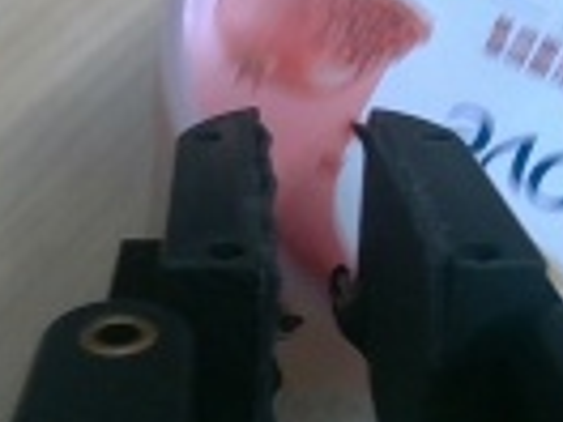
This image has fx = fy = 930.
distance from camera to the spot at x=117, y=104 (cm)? About 19.6 cm.
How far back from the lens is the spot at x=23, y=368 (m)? 0.170 m or so.
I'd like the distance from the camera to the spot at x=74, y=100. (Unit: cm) The spot at x=74, y=100 sits about 19.4 cm away.
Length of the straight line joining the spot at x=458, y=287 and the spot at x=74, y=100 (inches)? Around 5.3 in.
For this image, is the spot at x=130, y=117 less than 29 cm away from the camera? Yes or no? yes
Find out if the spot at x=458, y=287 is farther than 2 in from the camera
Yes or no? yes
